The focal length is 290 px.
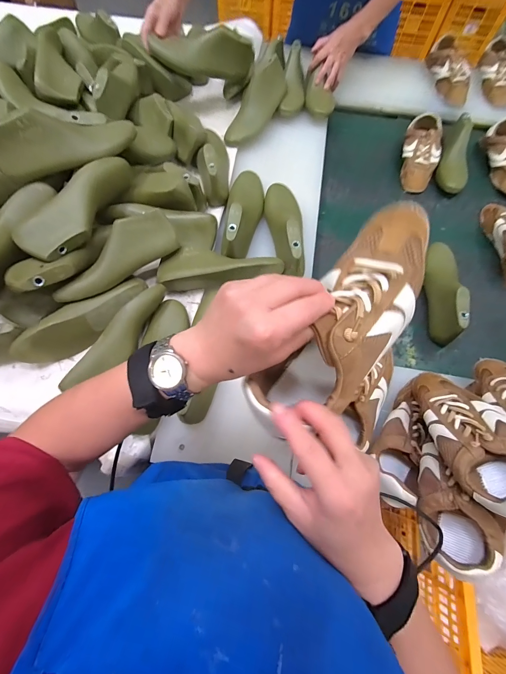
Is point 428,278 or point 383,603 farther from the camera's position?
point 428,278

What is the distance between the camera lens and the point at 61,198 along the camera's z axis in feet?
1.761

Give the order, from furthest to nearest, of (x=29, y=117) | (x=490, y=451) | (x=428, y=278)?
(x=428, y=278)
(x=29, y=117)
(x=490, y=451)

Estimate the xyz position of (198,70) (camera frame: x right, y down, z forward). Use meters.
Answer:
(-0.144, -0.703, 0.776)

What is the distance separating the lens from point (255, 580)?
0.182 m

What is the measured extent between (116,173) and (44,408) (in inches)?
19.18

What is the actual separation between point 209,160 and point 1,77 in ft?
1.560

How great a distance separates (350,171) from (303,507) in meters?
0.885

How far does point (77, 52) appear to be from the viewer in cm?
79.7

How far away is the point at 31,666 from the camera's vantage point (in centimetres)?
12.8

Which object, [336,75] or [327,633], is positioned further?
[336,75]

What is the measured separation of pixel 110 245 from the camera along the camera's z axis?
1.787 feet

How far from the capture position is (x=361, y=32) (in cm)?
80.3

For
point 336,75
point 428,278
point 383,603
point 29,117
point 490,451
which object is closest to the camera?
point 383,603

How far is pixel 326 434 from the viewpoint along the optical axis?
21.6cm

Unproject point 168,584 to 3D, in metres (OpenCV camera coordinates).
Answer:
(-0.048, 0.141, 0.168)

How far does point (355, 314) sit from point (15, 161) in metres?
0.639

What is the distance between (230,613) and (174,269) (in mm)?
541

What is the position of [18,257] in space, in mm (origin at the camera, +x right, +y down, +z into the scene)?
(-421, -143, 530)

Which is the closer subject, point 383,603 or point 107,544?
point 107,544

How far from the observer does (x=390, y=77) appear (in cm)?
95.0

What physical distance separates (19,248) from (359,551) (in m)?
0.657

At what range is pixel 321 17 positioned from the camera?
883mm
